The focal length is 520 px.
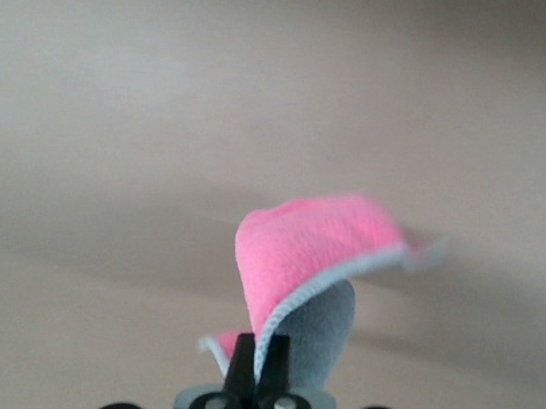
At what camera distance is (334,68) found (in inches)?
19.49

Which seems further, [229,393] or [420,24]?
[420,24]

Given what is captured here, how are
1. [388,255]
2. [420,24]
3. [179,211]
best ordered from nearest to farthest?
[388,255]
[420,24]
[179,211]

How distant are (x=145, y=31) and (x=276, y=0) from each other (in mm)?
135

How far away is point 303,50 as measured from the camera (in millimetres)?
498

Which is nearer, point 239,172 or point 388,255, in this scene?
point 388,255

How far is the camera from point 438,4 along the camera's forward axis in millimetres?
476

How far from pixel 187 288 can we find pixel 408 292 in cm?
21.8

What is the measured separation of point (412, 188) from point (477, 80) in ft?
0.389

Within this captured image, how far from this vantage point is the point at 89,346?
55.3 cm

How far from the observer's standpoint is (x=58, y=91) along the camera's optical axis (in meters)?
0.537

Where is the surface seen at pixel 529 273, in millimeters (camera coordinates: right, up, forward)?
(242, -65, 484)

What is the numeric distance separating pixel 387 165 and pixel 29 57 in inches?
14.92

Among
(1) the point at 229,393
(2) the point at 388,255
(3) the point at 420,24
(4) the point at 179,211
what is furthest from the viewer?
(4) the point at 179,211

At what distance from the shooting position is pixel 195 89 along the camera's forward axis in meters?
0.516

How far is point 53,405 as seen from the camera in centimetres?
56.4

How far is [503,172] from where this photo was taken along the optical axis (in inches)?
18.89

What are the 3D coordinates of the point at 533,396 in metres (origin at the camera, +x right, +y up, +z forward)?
(0.248, -0.182, 0.492)

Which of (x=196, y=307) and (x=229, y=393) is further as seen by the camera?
(x=196, y=307)

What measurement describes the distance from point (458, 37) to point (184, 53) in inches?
10.45

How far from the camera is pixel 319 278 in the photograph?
15.7 centimetres

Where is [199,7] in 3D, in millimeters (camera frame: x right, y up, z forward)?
(-72, 195, 509)

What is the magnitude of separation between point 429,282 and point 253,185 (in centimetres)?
19.4
